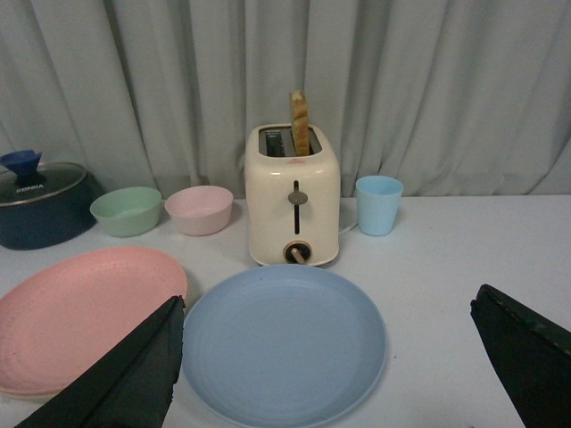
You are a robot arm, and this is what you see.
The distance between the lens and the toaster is 451 mm.
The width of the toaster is 126 mm.
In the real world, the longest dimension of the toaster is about 197 mm.
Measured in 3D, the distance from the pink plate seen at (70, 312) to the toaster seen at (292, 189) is 327 mm.
